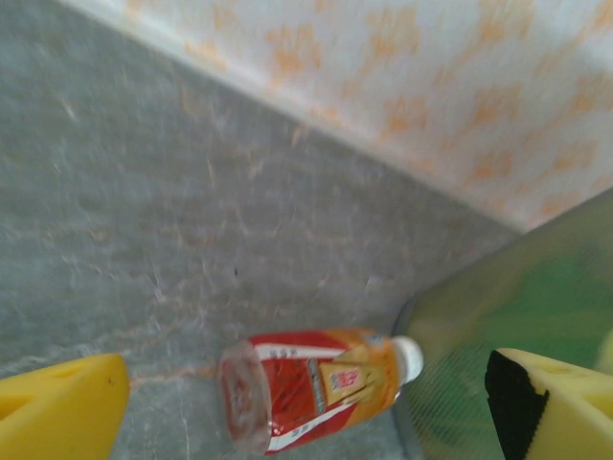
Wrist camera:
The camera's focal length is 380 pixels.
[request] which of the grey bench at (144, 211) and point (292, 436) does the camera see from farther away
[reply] The grey bench at (144, 211) is deeper.
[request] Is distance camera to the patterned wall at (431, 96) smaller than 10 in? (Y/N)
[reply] N
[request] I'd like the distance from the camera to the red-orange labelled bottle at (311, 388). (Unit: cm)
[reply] That's 19.0 cm.
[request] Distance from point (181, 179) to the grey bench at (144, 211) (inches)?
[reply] Somewhere around 1.6 in.
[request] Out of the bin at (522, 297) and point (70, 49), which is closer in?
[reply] The bin at (522, 297) sits closer.
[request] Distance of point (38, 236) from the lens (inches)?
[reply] Approximately 8.4 in.
